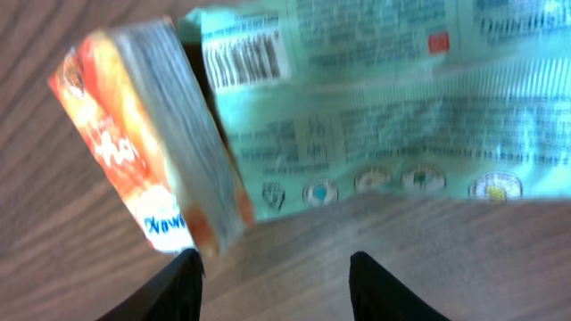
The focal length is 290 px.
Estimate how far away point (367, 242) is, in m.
0.131
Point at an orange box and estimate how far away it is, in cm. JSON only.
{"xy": [143, 152], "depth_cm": 8.5}
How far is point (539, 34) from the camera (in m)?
0.067
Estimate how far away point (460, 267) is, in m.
0.130
